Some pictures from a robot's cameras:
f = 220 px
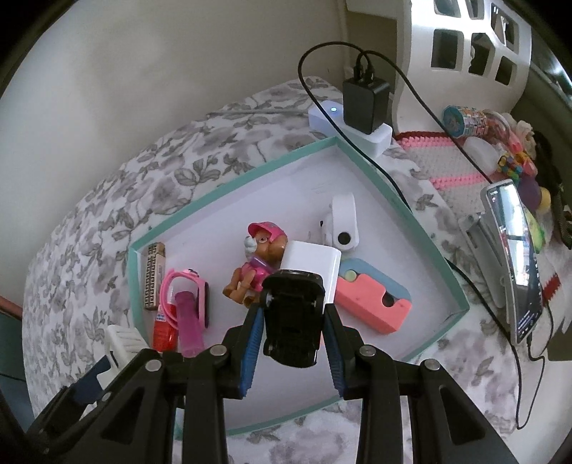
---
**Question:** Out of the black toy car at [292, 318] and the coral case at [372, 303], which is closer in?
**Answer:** The black toy car is the nearer one.

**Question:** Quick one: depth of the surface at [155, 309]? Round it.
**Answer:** Depth: 8 inches.

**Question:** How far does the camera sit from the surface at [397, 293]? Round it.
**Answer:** About 6 inches from the camera.

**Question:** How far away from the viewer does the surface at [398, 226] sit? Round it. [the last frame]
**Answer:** It's about 8 inches away.

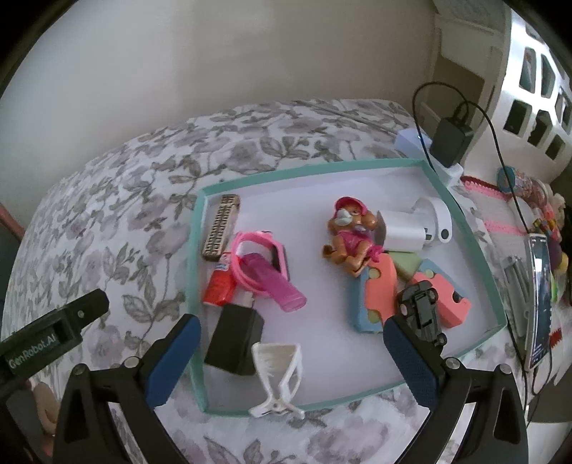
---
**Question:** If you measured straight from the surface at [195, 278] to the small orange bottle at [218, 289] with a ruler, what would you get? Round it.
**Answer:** Roughly 1 inch.

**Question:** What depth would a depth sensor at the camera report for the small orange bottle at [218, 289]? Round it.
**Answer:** 7 inches, roughly.

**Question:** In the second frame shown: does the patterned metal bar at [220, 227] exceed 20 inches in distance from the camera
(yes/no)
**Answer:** No.

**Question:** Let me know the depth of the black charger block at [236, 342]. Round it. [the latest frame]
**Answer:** Somewhere near 5 inches.

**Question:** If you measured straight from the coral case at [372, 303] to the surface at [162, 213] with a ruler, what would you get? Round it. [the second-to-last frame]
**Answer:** My estimate is 11 inches.

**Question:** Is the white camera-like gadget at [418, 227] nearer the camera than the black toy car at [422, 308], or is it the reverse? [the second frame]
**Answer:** the black toy car

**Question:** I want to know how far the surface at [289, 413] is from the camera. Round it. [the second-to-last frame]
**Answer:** Somewhere near 6 inches.

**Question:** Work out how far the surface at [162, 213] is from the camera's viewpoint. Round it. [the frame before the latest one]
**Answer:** About 11 inches.

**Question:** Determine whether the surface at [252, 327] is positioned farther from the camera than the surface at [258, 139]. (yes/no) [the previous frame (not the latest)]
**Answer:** No.

